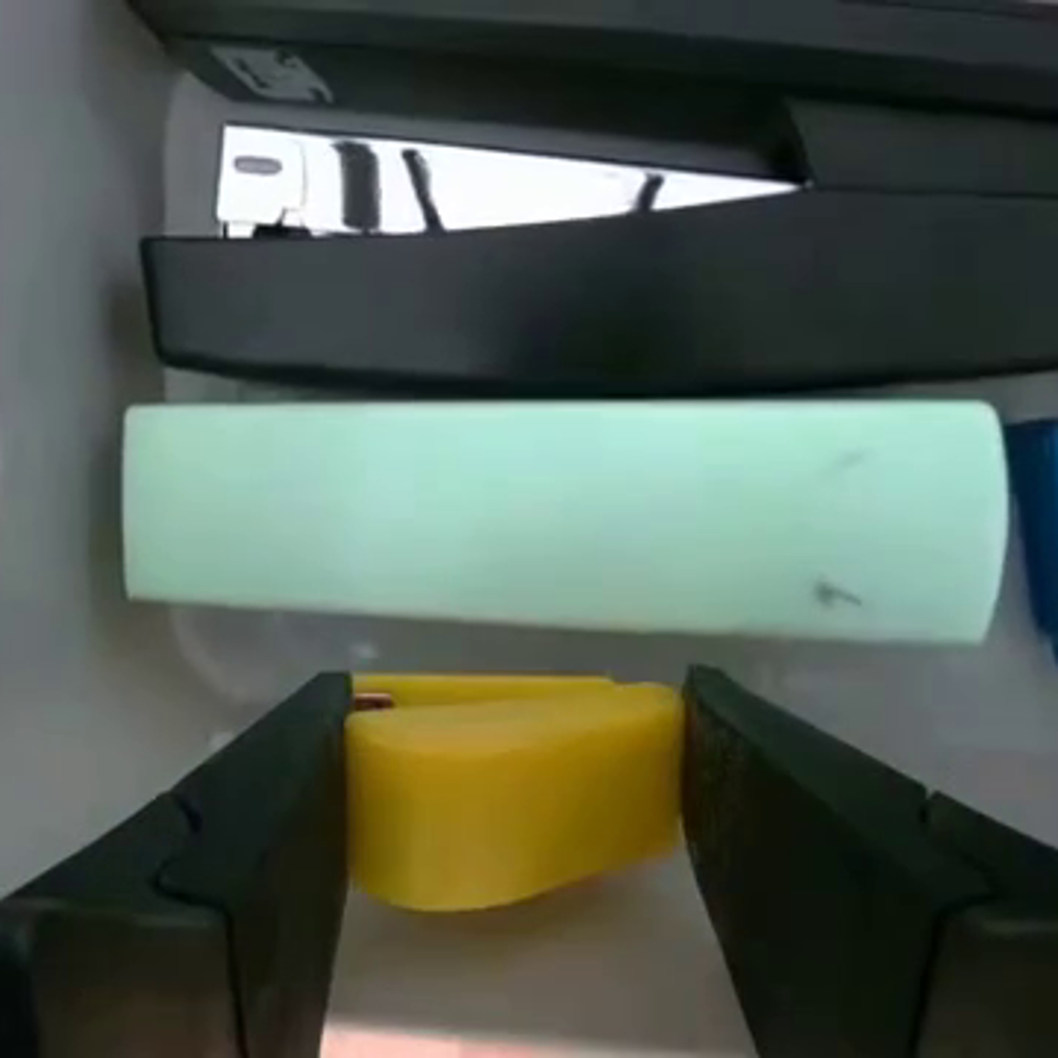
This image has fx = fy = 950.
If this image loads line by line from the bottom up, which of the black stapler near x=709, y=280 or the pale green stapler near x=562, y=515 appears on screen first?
The pale green stapler.
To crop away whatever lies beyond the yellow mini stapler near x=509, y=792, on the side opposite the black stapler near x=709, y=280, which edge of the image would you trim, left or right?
Left.
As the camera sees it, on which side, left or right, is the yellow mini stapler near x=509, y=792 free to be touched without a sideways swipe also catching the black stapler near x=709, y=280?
Left.
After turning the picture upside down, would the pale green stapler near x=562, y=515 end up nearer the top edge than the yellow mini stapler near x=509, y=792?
No.
